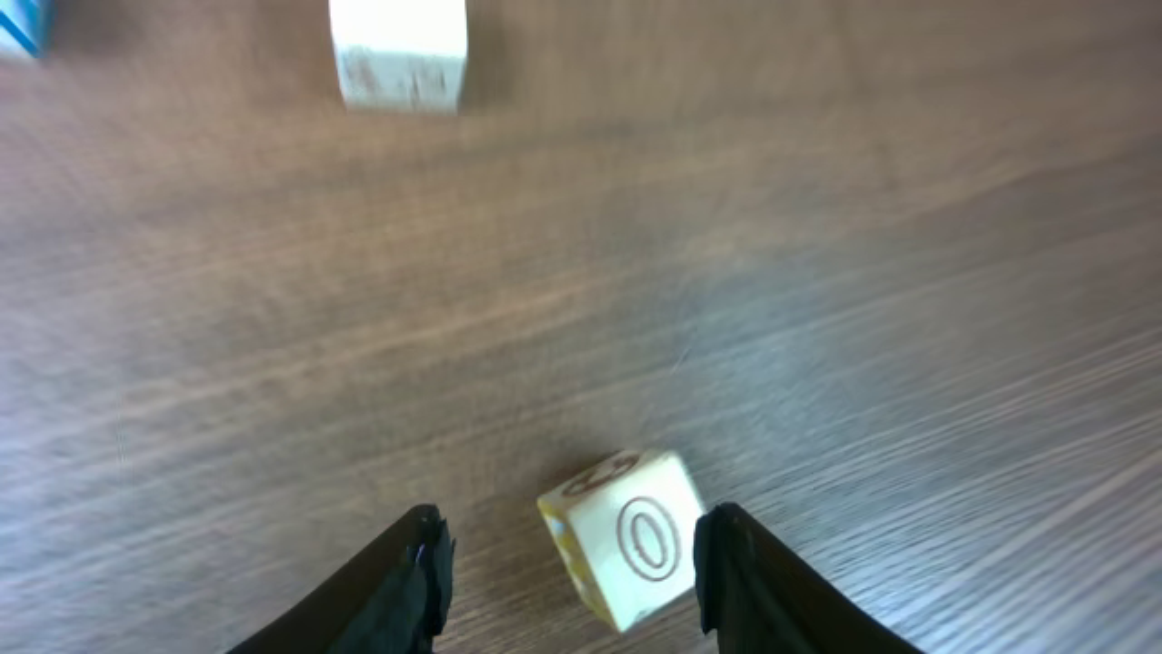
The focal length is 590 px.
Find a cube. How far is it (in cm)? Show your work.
Location: (402, 37)
Edges: (336, 56), (465, 56)
Size in pixels = 465 - 336 = 129 px
Real size ≈ 3.1 cm
Depth = focal length × real size / size in pixels = 590 × 3.1 / 129 = 14.2 cm
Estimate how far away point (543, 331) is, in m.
0.164
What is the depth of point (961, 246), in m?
0.218
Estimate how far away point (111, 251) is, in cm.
13.6
